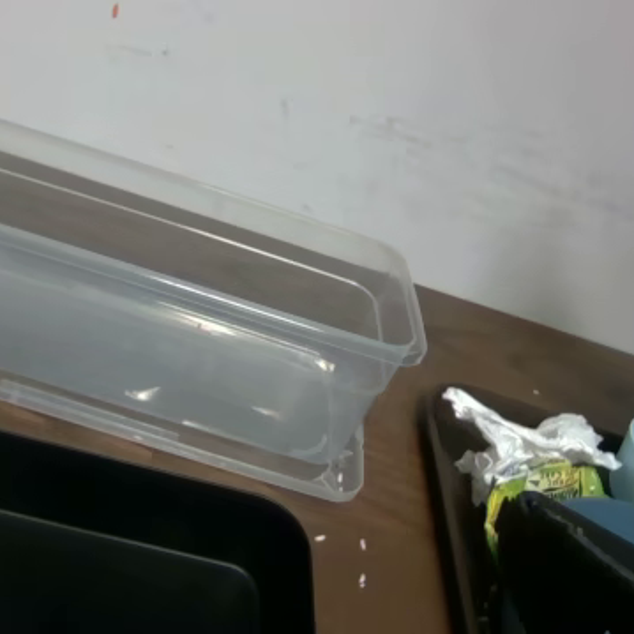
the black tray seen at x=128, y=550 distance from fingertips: 7 inches
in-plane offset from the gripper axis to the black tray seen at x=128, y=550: 2 inches to the left / 5 inches down
